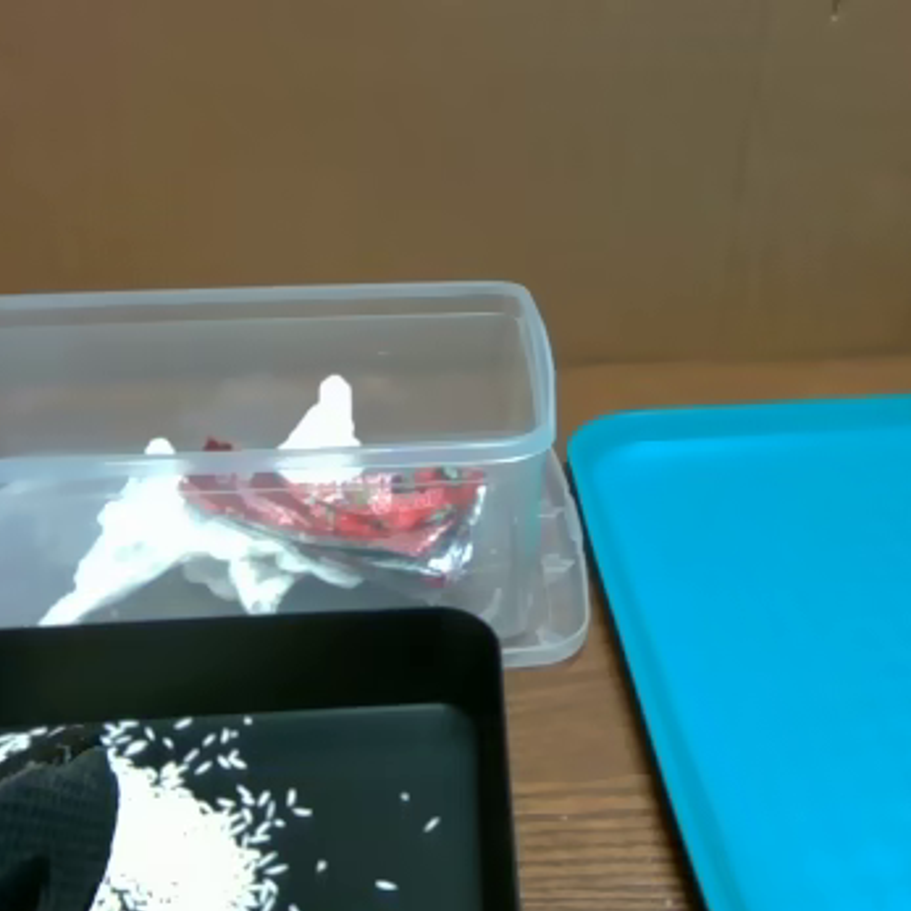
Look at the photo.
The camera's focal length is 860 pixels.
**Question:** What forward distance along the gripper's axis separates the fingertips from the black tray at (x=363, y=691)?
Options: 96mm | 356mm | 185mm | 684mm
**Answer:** 185mm

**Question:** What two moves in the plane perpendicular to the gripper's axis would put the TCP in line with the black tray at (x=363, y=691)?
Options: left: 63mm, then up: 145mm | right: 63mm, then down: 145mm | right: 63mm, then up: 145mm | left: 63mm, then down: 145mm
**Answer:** left: 63mm, then down: 145mm

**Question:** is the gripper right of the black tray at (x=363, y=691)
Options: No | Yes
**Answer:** Yes

